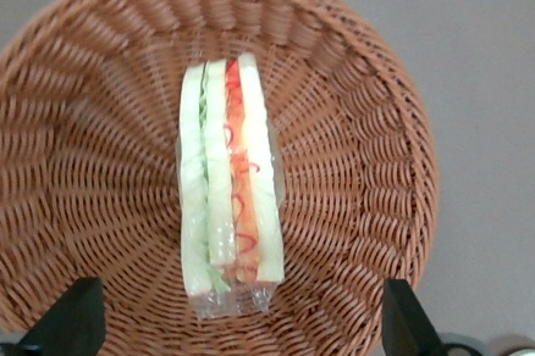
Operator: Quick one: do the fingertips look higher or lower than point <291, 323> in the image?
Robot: higher
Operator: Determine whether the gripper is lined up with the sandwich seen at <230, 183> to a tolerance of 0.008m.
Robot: no
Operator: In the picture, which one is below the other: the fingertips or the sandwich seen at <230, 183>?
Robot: the fingertips
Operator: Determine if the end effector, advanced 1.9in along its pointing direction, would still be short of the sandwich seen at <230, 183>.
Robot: yes
